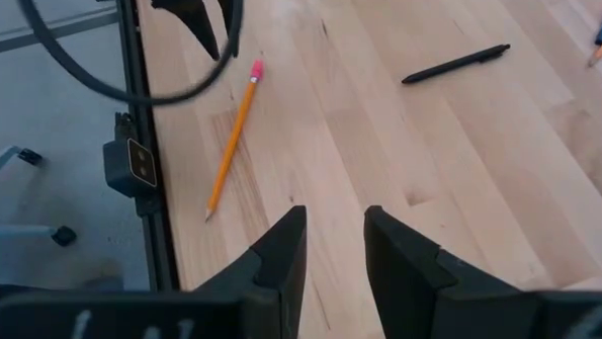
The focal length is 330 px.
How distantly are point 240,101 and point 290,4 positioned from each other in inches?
6.57

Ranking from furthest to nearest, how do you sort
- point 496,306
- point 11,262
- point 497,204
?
point 11,262 > point 497,204 > point 496,306

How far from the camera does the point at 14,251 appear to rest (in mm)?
1214

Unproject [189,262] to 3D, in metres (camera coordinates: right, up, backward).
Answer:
(-0.110, -0.092, -0.328)

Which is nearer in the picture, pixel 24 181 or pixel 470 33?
pixel 470 33

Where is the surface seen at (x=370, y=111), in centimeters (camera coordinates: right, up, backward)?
(8.1, 6.7, -37.9)

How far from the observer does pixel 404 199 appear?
0.34 metres

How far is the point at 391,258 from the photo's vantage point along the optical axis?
83 mm

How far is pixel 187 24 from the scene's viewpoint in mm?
315

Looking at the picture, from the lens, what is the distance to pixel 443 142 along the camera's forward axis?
1.178ft

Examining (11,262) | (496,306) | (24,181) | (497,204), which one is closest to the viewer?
(496,306)

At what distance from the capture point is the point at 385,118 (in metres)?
0.37

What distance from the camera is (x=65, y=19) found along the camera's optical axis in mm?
1686

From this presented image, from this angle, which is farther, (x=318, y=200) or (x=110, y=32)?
(x=110, y=32)

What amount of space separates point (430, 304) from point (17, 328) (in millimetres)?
63

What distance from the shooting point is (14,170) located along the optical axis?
133.5 cm

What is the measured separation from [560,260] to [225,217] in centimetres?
33.0

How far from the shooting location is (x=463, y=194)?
1.100ft

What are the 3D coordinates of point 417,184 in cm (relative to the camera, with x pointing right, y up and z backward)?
(12.2, -1.6, -34.3)

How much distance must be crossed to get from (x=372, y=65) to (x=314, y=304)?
11.14 inches

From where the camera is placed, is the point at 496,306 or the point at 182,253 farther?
the point at 182,253

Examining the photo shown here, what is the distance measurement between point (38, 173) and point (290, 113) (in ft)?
4.58

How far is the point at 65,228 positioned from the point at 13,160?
409mm
